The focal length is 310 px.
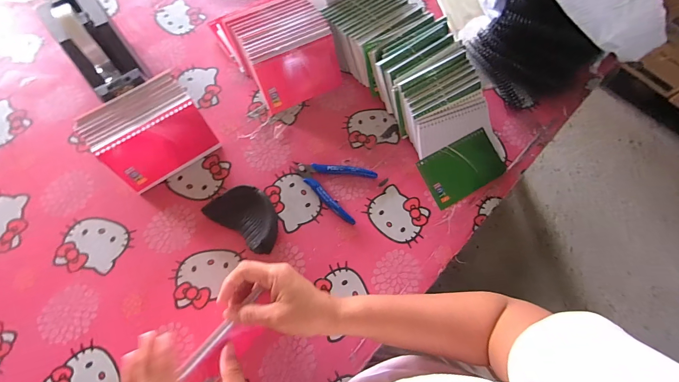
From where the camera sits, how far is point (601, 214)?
4.298 ft

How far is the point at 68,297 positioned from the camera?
0.389 m

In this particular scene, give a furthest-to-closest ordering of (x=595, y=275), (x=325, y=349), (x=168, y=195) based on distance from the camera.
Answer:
1. (x=595, y=275)
2. (x=168, y=195)
3. (x=325, y=349)

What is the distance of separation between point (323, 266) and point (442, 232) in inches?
6.82

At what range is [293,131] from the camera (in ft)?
1.605

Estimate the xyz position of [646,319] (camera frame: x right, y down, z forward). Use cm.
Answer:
(122.7, 51.4, 125.9)

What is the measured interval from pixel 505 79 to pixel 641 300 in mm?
1360

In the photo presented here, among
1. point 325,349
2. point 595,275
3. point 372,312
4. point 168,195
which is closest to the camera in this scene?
point 372,312

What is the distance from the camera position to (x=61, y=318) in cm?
38.1

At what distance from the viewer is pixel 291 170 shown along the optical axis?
18.32 inches

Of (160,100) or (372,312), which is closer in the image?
(372,312)

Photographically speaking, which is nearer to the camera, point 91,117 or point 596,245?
point 91,117

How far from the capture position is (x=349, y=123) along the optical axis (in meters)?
0.502

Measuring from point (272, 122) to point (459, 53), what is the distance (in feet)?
1.011

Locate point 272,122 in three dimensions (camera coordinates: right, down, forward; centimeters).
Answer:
(-10.5, -10.7, 49.3)

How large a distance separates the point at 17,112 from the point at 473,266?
1.430 meters

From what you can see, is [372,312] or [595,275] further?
[595,275]

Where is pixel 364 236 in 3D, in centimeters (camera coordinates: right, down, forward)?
(3.5, 6.3, 43.8)

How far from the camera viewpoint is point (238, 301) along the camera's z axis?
32.4cm

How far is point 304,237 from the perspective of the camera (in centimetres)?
43.4

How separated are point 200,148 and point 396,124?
0.295m

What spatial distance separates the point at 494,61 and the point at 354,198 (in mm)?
346

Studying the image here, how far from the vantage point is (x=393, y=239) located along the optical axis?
441mm
